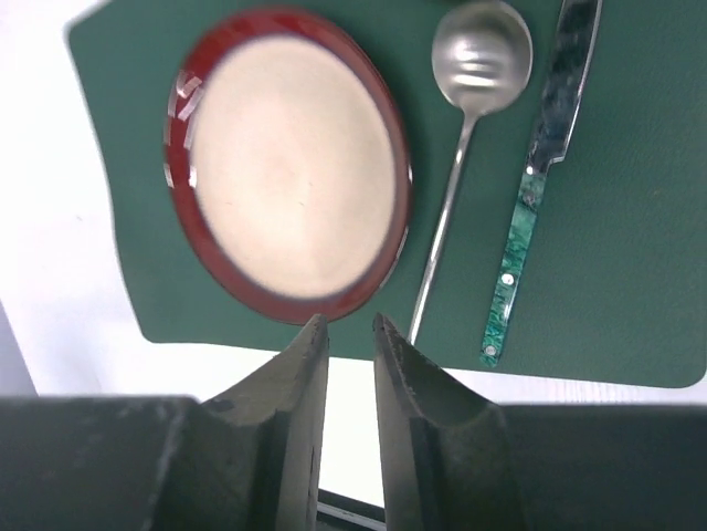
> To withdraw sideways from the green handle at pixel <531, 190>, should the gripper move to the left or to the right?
left
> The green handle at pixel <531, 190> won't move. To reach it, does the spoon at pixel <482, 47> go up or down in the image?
down
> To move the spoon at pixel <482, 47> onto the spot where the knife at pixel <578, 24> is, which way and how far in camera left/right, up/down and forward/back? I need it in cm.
4.2 centimetres to the right; 0.7 centimetres up; 0.6 centimetres back
